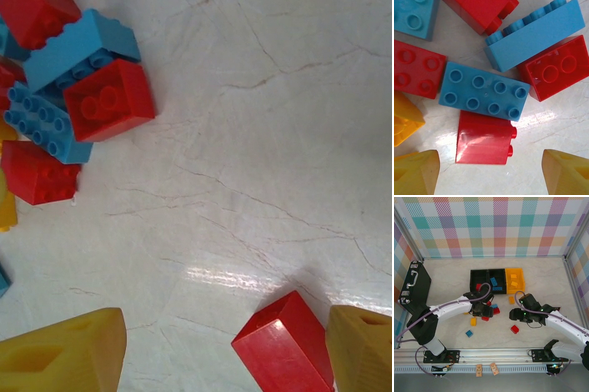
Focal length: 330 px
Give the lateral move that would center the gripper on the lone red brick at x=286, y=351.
right by 0.029 meters
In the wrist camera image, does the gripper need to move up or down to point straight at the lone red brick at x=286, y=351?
down
